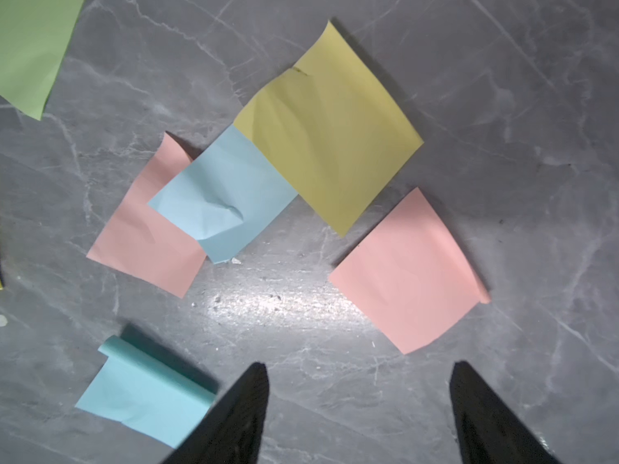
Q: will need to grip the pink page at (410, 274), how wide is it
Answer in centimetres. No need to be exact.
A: 7 centimetres
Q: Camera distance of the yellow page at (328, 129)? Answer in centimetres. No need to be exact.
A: It's about 15 centimetres away.
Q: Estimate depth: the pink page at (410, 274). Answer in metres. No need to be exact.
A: 0.17 metres from the camera.
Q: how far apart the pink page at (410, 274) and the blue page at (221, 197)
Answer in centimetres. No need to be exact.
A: Straight line: 12 centimetres.
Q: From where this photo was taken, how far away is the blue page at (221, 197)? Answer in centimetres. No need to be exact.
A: Depth: 16 centimetres.
